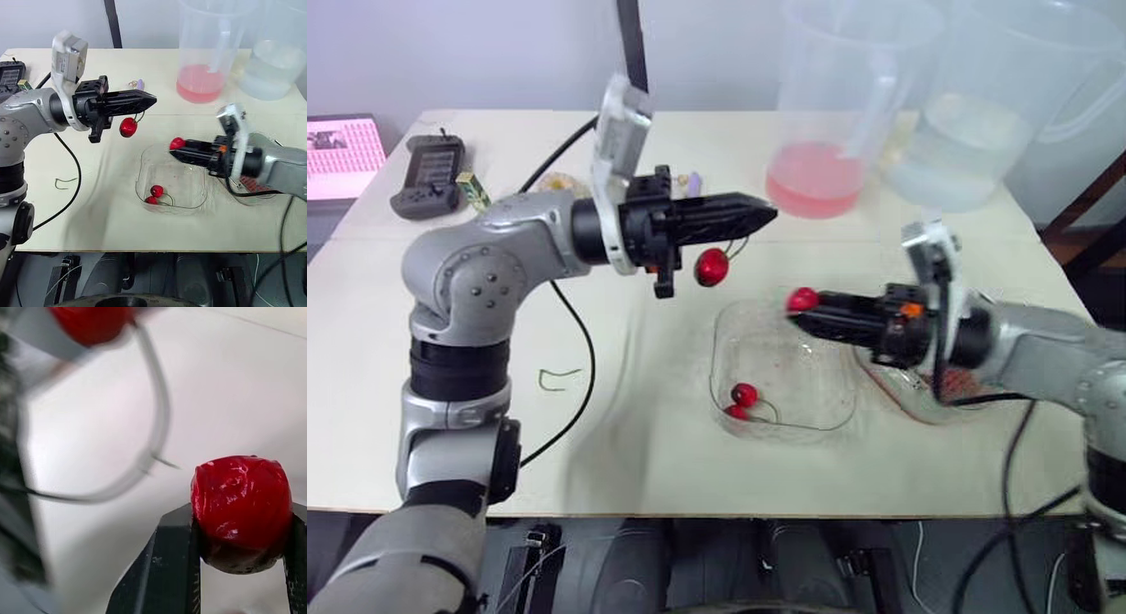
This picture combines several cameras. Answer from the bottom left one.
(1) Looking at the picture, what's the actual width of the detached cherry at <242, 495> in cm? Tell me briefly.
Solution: The physical width of the detached cherry at <242, 495> comes out to 2.2 centimeters.
